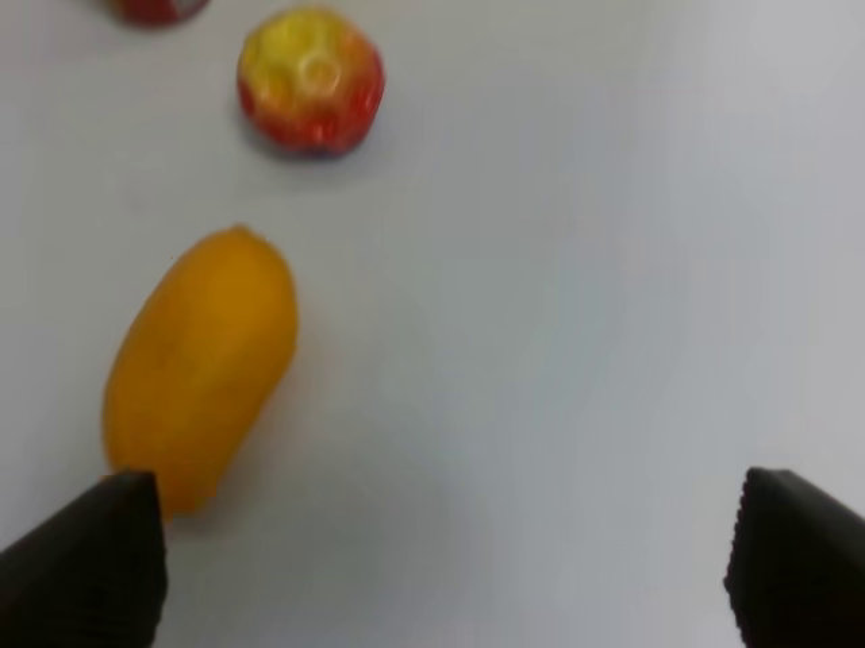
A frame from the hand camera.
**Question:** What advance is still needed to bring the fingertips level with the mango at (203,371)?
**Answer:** The forward distance from the fingertips along the gripper's axis to the mango at (203,371) is 160 millimetres.

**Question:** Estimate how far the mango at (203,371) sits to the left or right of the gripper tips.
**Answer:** The arm's lateral step to align the jaws with the mango at (203,371) is 78 millimetres left.

